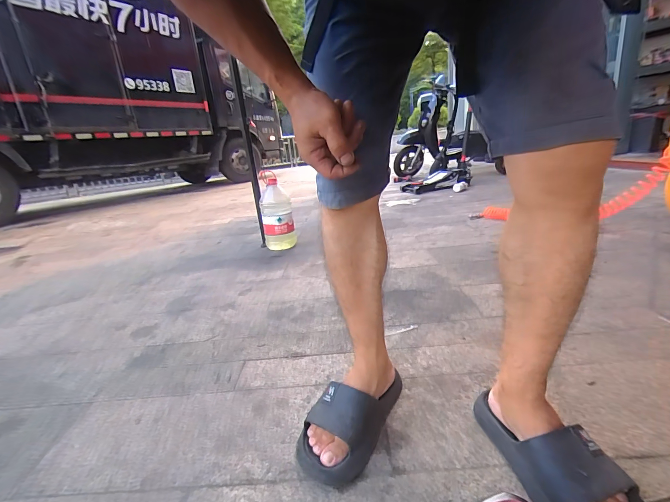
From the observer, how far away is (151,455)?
53.9cm

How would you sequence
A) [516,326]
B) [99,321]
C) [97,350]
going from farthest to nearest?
[99,321], [97,350], [516,326]

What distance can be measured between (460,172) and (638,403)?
233.5 centimetres

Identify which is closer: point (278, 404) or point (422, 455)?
point (422, 455)

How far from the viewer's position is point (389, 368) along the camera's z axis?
61.0 centimetres

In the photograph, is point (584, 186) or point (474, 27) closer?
point (584, 186)

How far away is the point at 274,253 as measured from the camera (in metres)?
1.58

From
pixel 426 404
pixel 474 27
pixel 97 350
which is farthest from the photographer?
pixel 97 350

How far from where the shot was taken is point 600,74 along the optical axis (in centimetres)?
34.4

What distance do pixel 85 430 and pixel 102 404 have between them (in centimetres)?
6.8

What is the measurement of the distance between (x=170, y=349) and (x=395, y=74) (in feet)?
2.58

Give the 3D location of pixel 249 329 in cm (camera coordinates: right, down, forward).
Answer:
(-23.3, 21.4, 90.1)

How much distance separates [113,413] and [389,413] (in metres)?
0.53

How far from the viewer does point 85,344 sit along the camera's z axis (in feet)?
2.82

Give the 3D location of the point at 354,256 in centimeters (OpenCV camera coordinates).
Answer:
(3.0, 0.9, 52.1)

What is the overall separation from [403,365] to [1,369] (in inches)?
37.13

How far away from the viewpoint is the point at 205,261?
59.85 inches

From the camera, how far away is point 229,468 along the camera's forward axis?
1.675ft

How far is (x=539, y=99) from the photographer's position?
0.36 meters

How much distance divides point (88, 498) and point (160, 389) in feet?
0.74

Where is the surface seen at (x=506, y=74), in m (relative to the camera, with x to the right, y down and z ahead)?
(0.198, -0.205, 0.382)

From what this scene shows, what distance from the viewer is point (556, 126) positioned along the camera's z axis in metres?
0.35

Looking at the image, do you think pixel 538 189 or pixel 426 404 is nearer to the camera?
pixel 538 189
